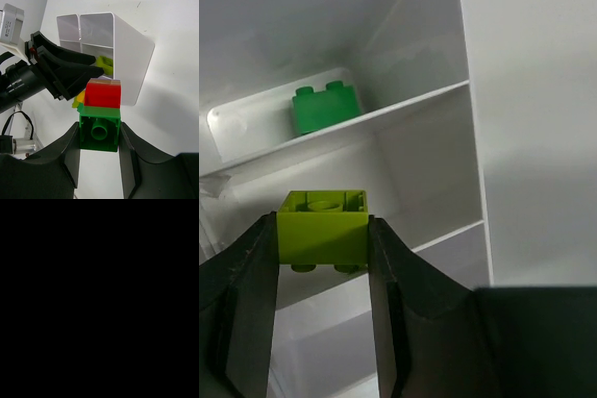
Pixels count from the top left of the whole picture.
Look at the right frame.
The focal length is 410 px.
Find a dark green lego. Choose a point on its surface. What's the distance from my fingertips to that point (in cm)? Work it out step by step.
Where the fingertips would meet: at (324, 226), depth ≈ 14.9 cm
Dark green lego: at (323, 107), depth ≈ 20.4 cm
Ahead = object depth - fingertip depth = 20.4 - 14.9 = 5.5 cm
Right of the fingertips ≈ -0.3 cm
Down from the fingertips ≈ -5.2 cm
Distance = √(ahead² + right² + down²) = √(5.5² + (-0.3)² + (-5.2)²) = 7.6 cm
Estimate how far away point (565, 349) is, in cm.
3.0
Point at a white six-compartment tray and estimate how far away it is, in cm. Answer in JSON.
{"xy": [422, 148], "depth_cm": 18.5}
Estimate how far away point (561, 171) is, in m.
0.262
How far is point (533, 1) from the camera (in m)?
0.265
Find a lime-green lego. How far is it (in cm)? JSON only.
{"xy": [323, 222], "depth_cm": 13.8}
